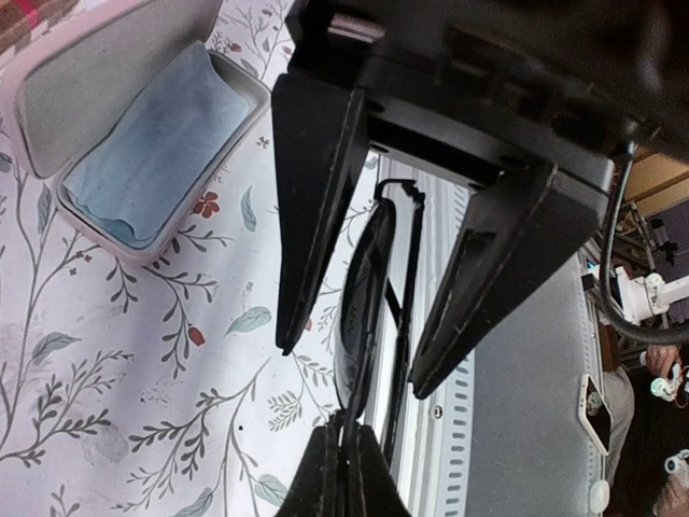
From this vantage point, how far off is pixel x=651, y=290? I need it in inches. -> That's 26.9 inches.
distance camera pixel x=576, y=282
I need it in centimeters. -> It's 56.2 centimeters away.
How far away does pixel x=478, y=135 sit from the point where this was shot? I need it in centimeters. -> Somewhere near 8.1 centimeters.
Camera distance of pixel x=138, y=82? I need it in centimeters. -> It's about 17.4 centimeters away.
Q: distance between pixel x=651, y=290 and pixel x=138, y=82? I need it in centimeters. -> Close to 104.2 centimeters.
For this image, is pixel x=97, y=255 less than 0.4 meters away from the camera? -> Yep
